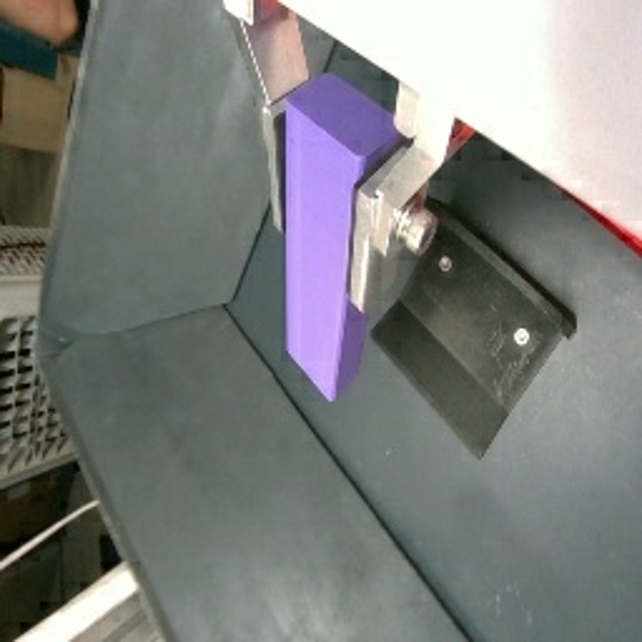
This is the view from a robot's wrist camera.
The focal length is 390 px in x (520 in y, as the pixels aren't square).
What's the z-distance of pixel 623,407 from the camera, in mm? 287 millimetres
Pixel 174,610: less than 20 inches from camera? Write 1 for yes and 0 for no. 1
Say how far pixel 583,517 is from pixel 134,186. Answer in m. 0.485 metres
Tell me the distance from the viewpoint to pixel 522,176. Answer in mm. 312 millimetres
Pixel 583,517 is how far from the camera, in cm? 30.6 centimetres
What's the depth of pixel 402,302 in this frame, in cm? 36.7 centimetres
